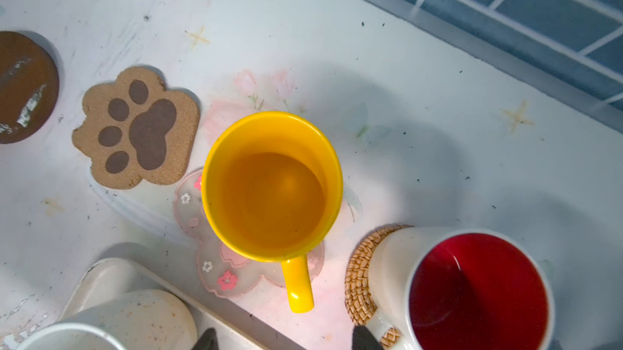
**More than 200 mm wide: is that true of the paw coaster at column 134, row 136? Reply YES or NO.**
NO

**what is distance of the paw coaster at column 134, row 136 to the camera**
roughly 253 mm

**what is distance of the brown disc coaster at column 361, row 306 to the camera**
roughly 228 mm

